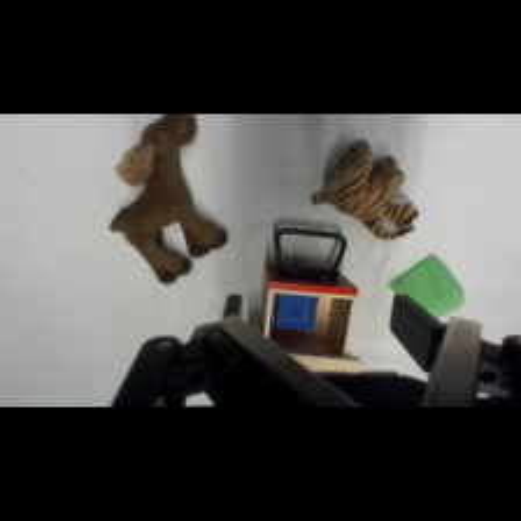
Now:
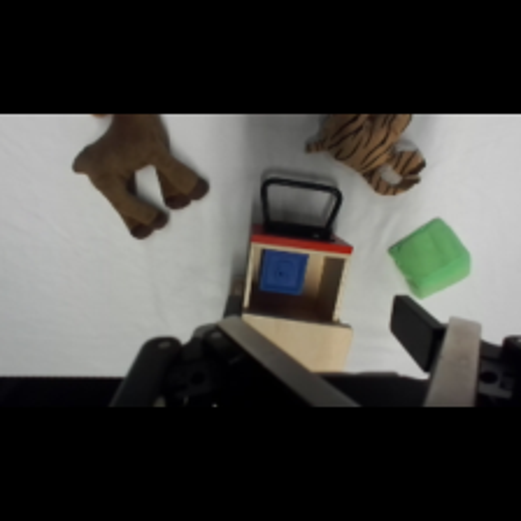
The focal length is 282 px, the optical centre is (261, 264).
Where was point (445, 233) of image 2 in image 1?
[440, 269]
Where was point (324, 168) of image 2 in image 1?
[329, 217]
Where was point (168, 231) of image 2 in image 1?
[192, 277]
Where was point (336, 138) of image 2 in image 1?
[339, 195]
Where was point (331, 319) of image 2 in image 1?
[342, 353]
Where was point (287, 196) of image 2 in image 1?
[297, 242]
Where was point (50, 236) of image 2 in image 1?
[85, 284]
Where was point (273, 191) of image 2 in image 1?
[284, 240]
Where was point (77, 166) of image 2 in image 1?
[114, 225]
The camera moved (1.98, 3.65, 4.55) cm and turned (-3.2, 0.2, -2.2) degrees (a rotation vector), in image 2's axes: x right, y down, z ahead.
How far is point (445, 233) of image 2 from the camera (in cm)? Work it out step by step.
Match in image 1: (440, 269)
Lens distortion: small
Corrected for the turn = (440, 269) rotated by (3.2, -0.2, 2.2) degrees = (439, 260)
Parallax in y = 260 - 233 = 27 px
Pixels from centre = 260 - 264 = -4 px
Depth = (focal length · move down - pixels from centre · move ahead) / parallax = (282 · 3.65 - (-4) · 4.55) / 27 = (1029.3 - (-18.2)) / 27 = 1047.5 / 27 = 38.8 cm
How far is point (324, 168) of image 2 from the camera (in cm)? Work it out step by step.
Match in image 1: (329, 217)
Lens distortion: small
Corrected for the turn = (329, 217) rotated by (3.2, -0.2, 2.2) degrees = (331, 203)
Parallax in y = 203 - 168 = 35 px
Pixels from centre = 203 - 264 = -61 px
Depth = (focal length · move down - pixels from centre · move ahead) / parallax = (282 · 3.65 - (-61) · 4.55) / 35 = (1029.3 - (-277.55)) / 35 = 1306.85 / 35 = 37.3 cm
